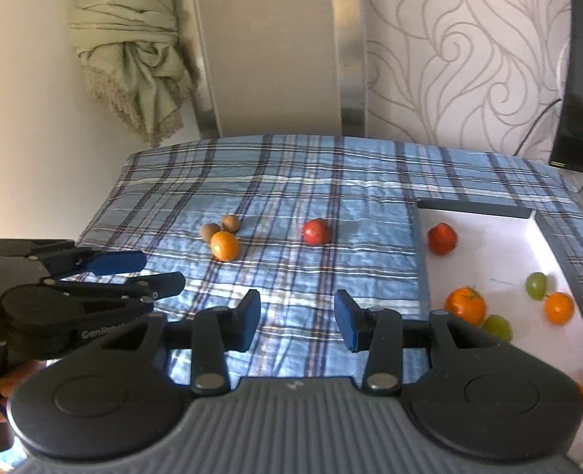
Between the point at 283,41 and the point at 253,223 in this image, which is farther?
the point at 283,41

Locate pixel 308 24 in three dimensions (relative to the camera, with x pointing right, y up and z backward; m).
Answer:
(0.031, 0.406, -0.458)

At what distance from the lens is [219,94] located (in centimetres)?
59.5

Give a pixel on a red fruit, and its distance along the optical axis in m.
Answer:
(443, 238), 0.282 m

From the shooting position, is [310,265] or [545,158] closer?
[310,265]

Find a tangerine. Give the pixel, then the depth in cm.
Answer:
(465,305), 20.6 cm

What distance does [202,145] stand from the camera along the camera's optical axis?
527 millimetres

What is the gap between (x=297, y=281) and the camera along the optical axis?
300 mm

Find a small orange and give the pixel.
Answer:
[559, 308]

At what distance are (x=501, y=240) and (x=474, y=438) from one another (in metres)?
0.342

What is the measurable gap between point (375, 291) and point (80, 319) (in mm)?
249

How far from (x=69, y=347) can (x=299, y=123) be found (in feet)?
1.959

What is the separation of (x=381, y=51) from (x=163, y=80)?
1.535 feet

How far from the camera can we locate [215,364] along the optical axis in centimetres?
6.4

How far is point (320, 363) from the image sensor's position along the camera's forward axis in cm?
22.0

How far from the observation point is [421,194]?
1.294 feet

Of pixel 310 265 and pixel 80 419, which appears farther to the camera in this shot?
pixel 310 265

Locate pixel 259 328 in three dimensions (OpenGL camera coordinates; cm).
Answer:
(-2.9, -8.3, -25.8)

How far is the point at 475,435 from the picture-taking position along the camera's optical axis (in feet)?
0.117

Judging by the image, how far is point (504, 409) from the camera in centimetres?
3.9
